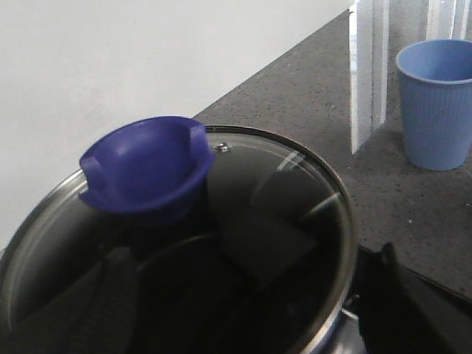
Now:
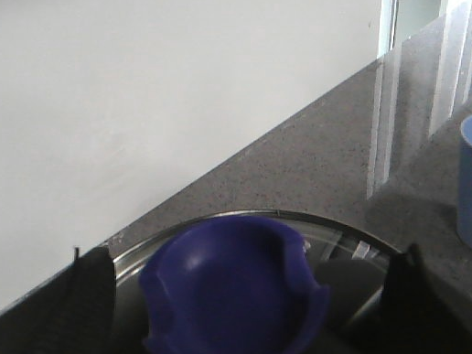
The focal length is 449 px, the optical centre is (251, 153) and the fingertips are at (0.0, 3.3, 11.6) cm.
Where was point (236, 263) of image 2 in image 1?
[155, 149]
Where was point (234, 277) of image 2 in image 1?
[153, 158]
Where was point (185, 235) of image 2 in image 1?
[117, 132]
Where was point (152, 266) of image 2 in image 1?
[89, 153]
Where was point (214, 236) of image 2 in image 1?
[140, 132]
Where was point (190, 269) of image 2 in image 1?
[120, 154]
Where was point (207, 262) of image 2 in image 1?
[133, 149]
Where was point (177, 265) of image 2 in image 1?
[109, 152]
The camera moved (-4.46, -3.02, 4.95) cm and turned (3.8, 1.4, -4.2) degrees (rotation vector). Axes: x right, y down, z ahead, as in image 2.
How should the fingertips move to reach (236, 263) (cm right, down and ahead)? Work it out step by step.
Same point in image 1: (155, 149)
Lens distortion: small
Without the rotation = (155, 149) rotated by (-3.8, -1.4, 4.2) degrees = (143, 171)
Parallax in x = 143 - 236 = -93 px
Pixels from centre = 143 - 251 = -108 px
Depth = (focal length · move right - pixels from centre · move ahead) / parallax = (449 · (-4.46) - (-108) · 4.95) / (-93) = (-2002.54 - (-534.6)) / (-93) = -1467.94 / (-93) = 15.8 cm
Right of the camera = (x - centre x) · depth / focal length = (236 - 251) · 15.8 / 449 = -0.5 cm
Down from the camera = (y - centre y) · depth / focal length = (263 - 153) · 15.8 / 449 = 3.9 cm
From the fingertips = (right, down, depth) - fingertips = (-0.5, 3.9, 15.8) - (0.0, 3.3, 11.6) = (-0.5, 0.6, 4.2) cm
Between the fingers? no
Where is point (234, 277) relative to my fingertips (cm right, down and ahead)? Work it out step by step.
Same point in image 1: (153, 158)
Lens distortion: small
Without the rotation = (153, 158) rotated by (-3.8, -1.4, 4.2) degrees = (140, 180)
Parallax in y = 180 - 277 = -97 px
Pixels from centre = 180 - 153 = 27 px
Depth = (focal length · move down - pixels from centre · move ahead) / parallax = (449 · (-3.02) - 27 · 4.95) / (-97) = (-1355.98 - 133.65) / (-97) = -1489.63 / (-97) = 15.4 cm
Right of the camera = (x - centre x) · depth / focal length = (234 - 251) · 15.4 / 449 = -0.6 cm
Down from the camera = (y - centre y) · depth / focal length = (277 - 153) · 15.4 / 449 = 4.3 cm
From the fingertips = (right, down, depth) - fingertips = (-0.6, 4.3, 15.4) - (0.0, 3.3, 11.6) = (-0.6, 1.0, 3.8) cm
Between the fingers? no
